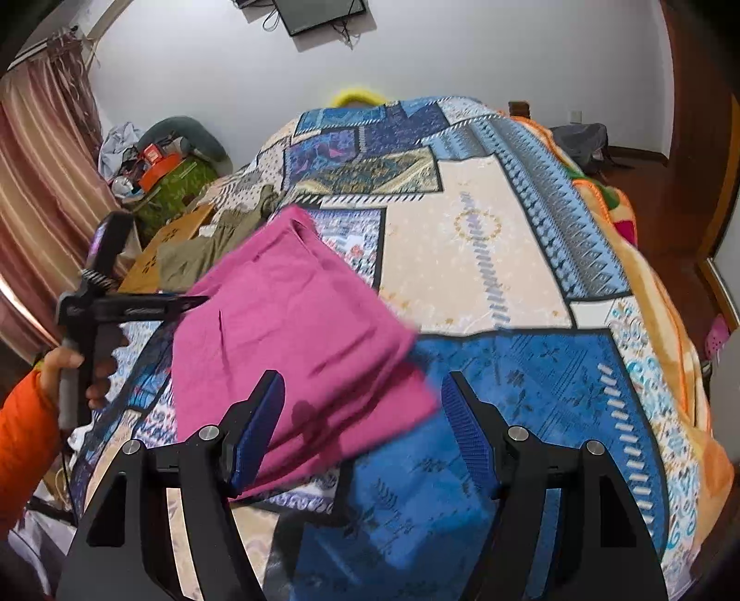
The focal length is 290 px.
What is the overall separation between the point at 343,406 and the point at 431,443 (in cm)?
5.7

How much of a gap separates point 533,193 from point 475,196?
0.08 metres

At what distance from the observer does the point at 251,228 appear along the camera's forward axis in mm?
398

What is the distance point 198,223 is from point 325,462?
847 mm

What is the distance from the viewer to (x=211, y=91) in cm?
113.4

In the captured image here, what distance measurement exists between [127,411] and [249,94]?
1677 mm

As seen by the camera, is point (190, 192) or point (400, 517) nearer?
point (400, 517)

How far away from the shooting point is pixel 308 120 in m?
0.68

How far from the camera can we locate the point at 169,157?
120.5 centimetres

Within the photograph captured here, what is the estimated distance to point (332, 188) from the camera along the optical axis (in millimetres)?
377

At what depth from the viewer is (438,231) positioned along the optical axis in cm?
29.6

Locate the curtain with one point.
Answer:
(37, 194)

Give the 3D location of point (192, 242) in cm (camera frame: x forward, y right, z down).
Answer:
(55.5, -38.2, -14.5)

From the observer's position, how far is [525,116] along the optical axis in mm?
661

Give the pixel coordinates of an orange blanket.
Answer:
(671, 323)

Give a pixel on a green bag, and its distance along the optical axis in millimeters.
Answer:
(175, 185), 1259 millimeters

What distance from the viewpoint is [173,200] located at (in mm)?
1278

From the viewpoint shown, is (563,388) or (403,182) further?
(403,182)

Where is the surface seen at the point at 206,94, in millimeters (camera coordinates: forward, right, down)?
(1142, -913, -1250)

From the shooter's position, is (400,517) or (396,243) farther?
(396,243)
